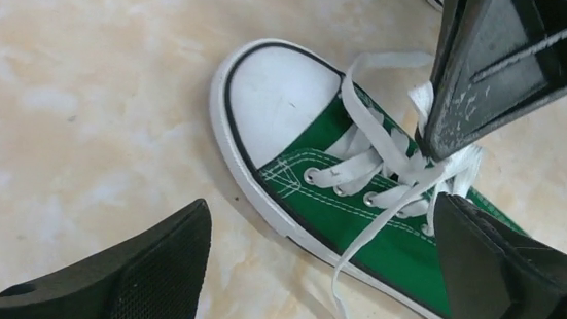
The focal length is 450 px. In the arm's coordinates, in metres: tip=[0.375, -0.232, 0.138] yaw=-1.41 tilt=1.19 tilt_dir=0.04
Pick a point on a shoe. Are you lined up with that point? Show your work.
Shoe: pixel (341, 184)
Where the gripper would land if it went straight down: (269, 240)
Offset right in the image ~ 0.027 m
Offset up in the image ~ 0.025 m
Image right, in the arm's axes = (cos(yaw), sin(yaw)) = (cos(-1.41), sin(-1.41)) = (0.160, -0.987)
Image up, in the arm's axes = (-sin(yaw), cos(yaw)) = (0.987, 0.160)
Move = offset right * image right + offset up * image up = 0.027 * (0.160, -0.987) + 0.025 * (0.987, 0.160) = (0.029, -0.023) m
Target = tip + move = (0.375, -0.232) + (0.029, -0.023) = (0.404, -0.255) m
Distance to move = sqrt(0.029**2 + (-0.023)**2) = 0.037 m
Lined up (within 0.02 m)? 0.037 >= 0.02, so no
